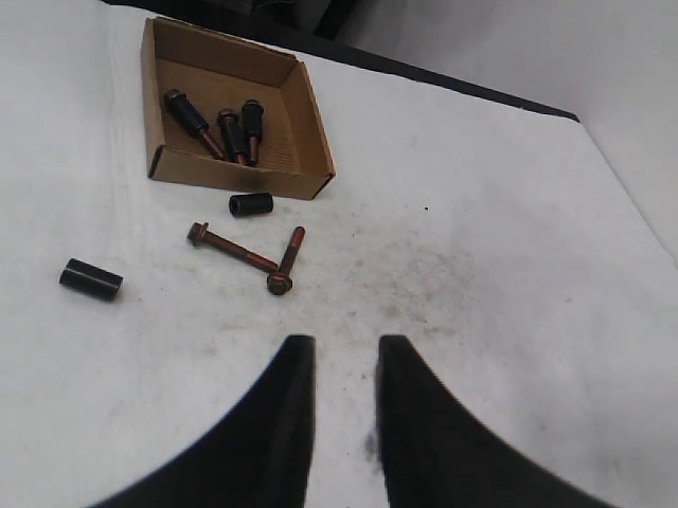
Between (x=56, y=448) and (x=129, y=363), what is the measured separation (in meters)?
0.059

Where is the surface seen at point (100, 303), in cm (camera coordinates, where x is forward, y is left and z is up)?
(33.9, 15.4, -4.6)

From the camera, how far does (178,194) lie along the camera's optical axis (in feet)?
1.369

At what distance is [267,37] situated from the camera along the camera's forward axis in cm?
59.9

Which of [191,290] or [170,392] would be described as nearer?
[170,392]

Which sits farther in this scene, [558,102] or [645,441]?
[558,102]

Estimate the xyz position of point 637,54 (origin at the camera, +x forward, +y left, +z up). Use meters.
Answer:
(0.845, -0.476, 0.284)

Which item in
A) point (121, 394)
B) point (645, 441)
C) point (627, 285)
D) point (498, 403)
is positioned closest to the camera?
point (121, 394)

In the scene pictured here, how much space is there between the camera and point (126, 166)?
0.408 metres

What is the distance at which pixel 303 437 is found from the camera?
0.097m

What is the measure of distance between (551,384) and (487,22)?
873 millimetres

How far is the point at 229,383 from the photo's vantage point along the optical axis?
0.351m

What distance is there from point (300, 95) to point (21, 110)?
240mm

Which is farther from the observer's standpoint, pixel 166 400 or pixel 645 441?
pixel 645 441

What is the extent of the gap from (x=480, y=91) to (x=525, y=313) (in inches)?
15.40

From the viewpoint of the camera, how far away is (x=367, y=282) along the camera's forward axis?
1.521 feet

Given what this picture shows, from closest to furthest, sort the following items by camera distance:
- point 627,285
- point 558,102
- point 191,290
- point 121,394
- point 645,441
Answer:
point 121,394
point 191,290
point 645,441
point 627,285
point 558,102

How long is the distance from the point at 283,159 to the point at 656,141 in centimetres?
63.7

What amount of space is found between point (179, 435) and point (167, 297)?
0.092 m

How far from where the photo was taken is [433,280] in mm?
508

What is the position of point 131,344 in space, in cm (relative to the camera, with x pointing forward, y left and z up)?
(33.4, 13.2, -7.2)

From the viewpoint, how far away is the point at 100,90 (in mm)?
437

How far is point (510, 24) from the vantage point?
3.538ft
